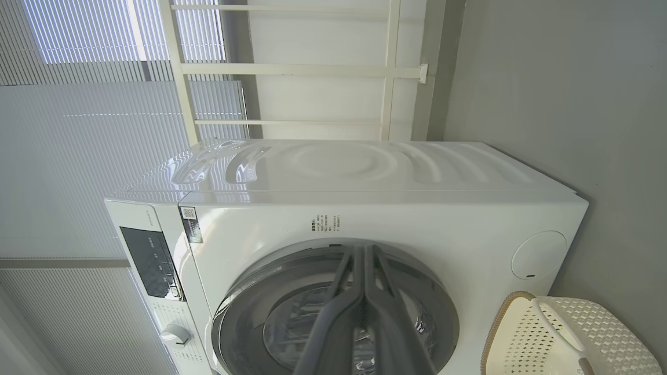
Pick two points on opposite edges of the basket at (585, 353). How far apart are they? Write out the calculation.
True size: about 27.7 cm
Edge pixels: (483, 353), (651, 353)
Size in the image = 651 - 483 = 168 px
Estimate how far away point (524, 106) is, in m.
0.655
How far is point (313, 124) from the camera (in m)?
1.145
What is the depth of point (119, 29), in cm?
104.0
